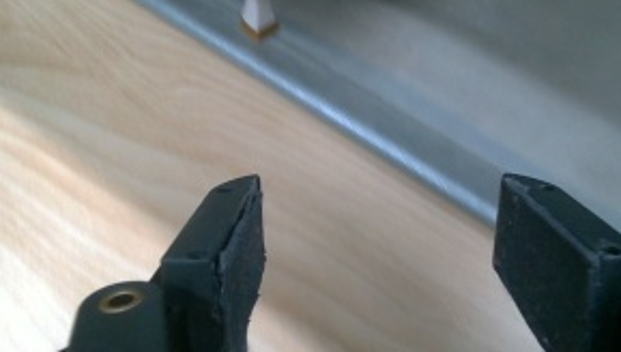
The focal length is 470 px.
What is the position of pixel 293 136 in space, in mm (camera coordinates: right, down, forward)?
(-8, -19, 227)

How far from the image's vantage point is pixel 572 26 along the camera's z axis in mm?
250

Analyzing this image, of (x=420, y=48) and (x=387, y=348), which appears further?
(x=420, y=48)

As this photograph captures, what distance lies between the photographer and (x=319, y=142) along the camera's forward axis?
22.5 cm

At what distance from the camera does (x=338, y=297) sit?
0.194 m

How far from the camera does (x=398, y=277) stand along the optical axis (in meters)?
0.197

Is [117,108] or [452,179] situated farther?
[117,108]

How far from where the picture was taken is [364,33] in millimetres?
252

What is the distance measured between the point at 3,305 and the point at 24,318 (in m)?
0.011

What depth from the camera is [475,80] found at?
23.7 centimetres

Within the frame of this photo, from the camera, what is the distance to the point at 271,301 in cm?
19.4

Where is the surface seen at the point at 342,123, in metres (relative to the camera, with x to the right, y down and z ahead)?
(0.016, -0.026, 0.228)

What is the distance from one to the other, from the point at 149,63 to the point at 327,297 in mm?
151

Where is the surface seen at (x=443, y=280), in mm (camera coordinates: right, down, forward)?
(57, 44, 195)

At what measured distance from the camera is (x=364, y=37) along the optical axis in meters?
0.251

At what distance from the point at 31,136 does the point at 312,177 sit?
0.445ft

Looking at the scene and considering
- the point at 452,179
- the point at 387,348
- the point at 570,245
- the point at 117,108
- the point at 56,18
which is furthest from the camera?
the point at 56,18

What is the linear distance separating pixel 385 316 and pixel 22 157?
0.181 metres

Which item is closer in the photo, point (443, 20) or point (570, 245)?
point (570, 245)

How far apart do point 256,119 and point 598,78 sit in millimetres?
179

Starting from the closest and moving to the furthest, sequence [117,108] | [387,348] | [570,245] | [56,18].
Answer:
[570,245] → [387,348] → [117,108] → [56,18]

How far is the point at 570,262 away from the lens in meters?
0.072

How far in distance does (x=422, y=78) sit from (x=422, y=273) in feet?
0.334
